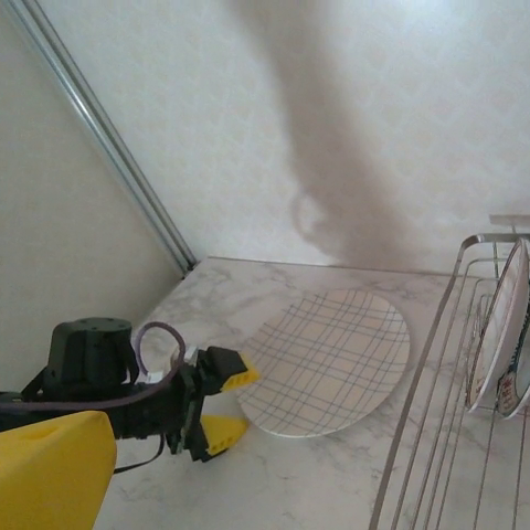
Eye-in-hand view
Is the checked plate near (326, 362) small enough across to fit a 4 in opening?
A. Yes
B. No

B.

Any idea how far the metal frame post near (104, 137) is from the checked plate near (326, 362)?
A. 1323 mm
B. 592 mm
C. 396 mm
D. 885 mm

B.

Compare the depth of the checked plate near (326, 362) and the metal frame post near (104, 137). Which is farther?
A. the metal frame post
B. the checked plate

A.

